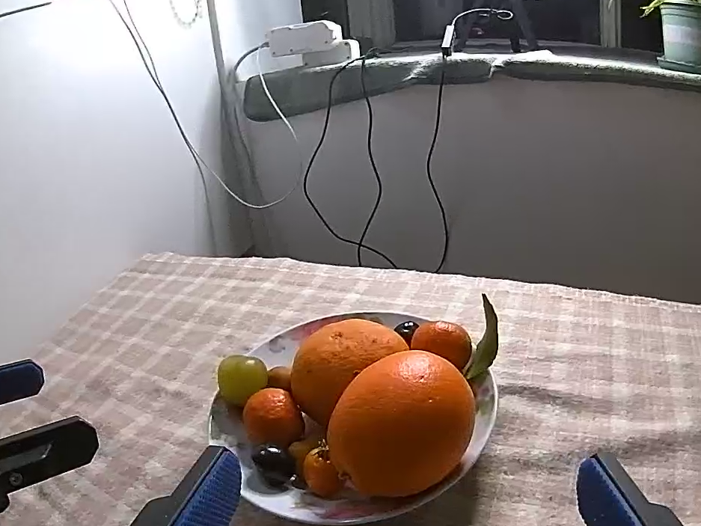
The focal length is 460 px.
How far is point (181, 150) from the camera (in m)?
0.626
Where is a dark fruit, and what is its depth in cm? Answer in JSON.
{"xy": [271, 459], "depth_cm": 23.0}
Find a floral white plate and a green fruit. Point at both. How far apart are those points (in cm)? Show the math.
Floral white plate: pixel (292, 503), depth: about 21.9 cm
Green fruit: pixel (242, 374), depth: about 26.8 cm
Offset in the image plane: about 7.4 cm
Depth offset = 26.8 - 21.9 = 4.9 cm
Distance = sqrt(offset in the image plane^2 + depth offset^2) = sqrt(7.4^2 + 4.9^2) = 8.9 cm
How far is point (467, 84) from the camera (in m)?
0.568
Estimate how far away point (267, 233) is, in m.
0.819
